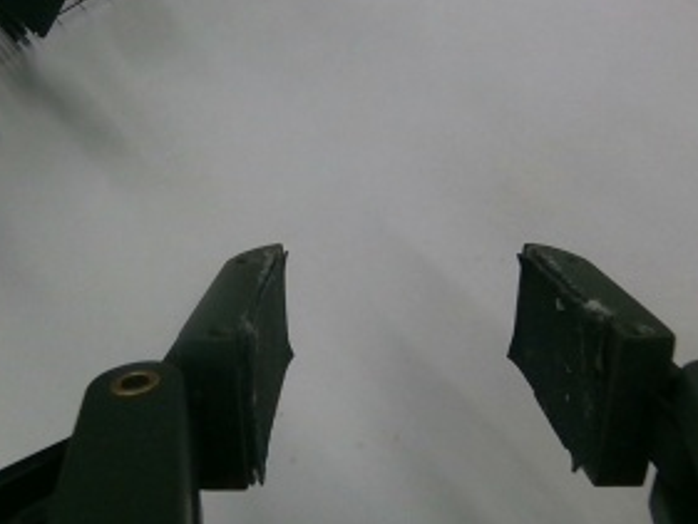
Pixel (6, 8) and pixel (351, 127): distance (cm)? About 12.7 cm
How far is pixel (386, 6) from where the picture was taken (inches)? About 9.4 in
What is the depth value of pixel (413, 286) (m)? About 0.170 m
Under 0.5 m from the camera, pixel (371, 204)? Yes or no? Yes
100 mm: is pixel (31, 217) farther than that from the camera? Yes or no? Yes
